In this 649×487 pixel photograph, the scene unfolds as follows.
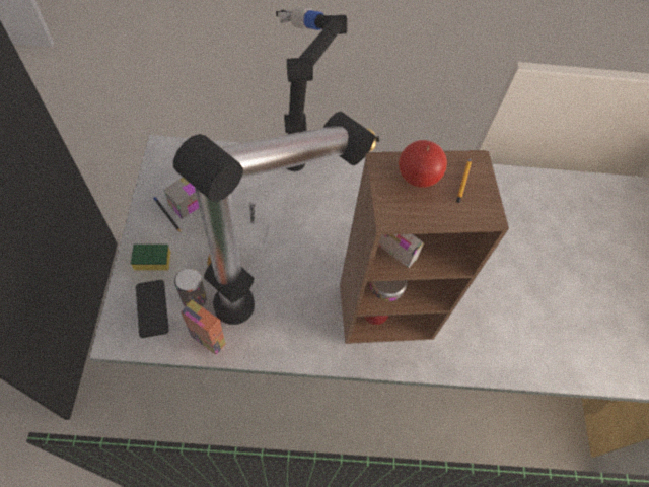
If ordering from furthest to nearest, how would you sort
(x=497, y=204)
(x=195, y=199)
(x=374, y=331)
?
(x=195, y=199)
(x=374, y=331)
(x=497, y=204)

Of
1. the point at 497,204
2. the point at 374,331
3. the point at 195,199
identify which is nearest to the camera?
the point at 497,204

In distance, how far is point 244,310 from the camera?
1.46 metres

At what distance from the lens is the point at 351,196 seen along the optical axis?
1699mm

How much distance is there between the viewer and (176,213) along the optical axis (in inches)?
63.95

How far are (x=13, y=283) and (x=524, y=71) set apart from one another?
1544 millimetres

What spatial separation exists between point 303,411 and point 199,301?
86.4 centimetres

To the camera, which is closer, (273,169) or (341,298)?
(273,169)

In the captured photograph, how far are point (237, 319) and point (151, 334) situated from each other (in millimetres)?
222

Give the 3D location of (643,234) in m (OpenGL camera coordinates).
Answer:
(0.955, 0.026, -1.697)

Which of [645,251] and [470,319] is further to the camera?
[645,251]

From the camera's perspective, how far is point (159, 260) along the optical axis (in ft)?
4.96

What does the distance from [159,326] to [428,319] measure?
2.300 ft

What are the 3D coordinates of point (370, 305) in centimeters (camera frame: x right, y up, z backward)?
(10.7, -14.5, -131.5)

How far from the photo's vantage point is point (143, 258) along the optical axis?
1511 mm

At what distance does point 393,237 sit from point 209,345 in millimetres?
568

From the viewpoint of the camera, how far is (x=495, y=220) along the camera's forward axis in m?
1.00

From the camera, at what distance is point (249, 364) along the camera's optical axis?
1.43 m

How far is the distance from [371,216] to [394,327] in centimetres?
55.7

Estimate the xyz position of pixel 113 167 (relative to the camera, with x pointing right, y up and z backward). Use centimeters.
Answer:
(-97.6, 34.9, -261.6)

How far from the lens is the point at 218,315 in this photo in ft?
4.77

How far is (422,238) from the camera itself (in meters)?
1.19
